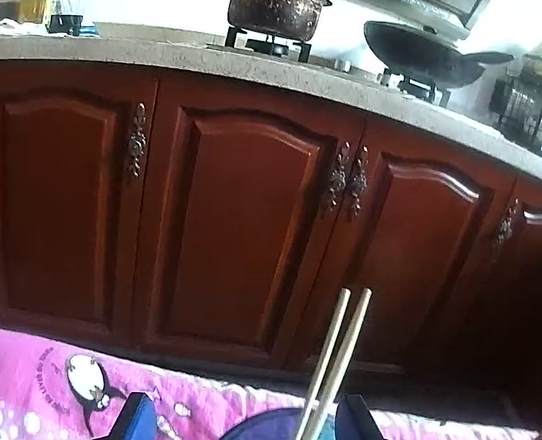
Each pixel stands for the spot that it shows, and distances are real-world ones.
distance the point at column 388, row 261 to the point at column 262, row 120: 42.0 centimetres
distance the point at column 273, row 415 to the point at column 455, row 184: 81.9 centimetres
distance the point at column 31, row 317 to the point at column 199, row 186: 55.0 centimetres
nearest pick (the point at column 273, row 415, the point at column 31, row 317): The point at column 273, row 415
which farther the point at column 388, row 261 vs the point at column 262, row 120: The point at column 388, row 261
